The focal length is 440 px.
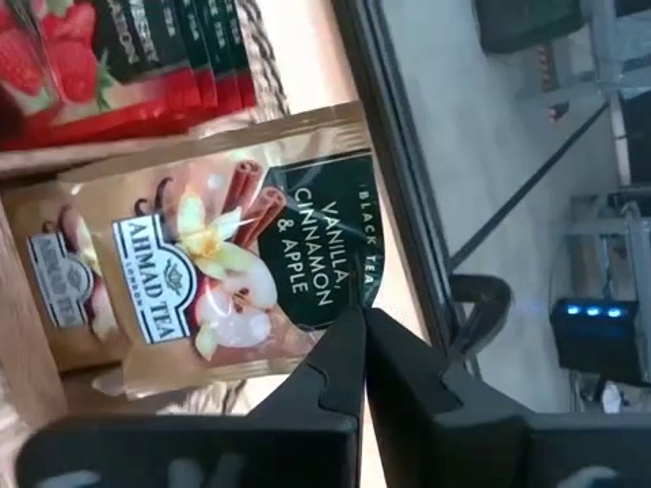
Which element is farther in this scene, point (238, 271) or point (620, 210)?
point (620, 210)

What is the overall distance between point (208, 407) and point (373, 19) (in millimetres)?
266

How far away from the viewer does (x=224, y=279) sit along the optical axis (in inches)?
4.85

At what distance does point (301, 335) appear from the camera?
12.2 cm

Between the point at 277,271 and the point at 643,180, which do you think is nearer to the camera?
the point at 277,271

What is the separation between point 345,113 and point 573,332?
312.7 centimetres

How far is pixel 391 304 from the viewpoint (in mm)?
334

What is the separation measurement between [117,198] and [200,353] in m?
0.05

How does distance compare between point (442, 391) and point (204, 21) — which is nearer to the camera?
point (442, 391)

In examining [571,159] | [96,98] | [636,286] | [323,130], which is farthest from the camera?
[571,159]

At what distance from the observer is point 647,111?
10.544ft

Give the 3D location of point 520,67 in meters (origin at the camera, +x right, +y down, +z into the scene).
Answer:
(1.159, -1.055, 2.626)

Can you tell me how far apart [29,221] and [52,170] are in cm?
1.7

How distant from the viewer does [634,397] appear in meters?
3.16

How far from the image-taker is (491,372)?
2183mm

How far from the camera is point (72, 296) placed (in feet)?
0.43

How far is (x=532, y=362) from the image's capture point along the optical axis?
2562mm

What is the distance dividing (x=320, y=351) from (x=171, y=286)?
0.06 m

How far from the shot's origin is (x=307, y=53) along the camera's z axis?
281 mm

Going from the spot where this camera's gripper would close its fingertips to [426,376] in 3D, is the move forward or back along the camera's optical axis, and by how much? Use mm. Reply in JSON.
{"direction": "back", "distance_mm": 40}

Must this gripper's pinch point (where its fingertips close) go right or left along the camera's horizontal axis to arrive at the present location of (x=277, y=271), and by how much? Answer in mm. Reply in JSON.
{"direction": "left", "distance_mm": 22}

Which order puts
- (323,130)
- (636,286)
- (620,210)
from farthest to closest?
(620,210)
(636,286)
(323,130)

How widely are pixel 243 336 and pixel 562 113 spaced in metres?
3.58

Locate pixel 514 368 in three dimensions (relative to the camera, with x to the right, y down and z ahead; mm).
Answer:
(1024, 674, 2379)

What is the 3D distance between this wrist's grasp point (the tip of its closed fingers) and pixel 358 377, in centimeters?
4.0

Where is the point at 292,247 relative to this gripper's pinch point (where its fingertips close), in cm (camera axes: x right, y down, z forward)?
(-1.8, -1.8, 1.0)

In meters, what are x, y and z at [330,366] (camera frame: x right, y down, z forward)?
(0.001, 0.020, 0.073)
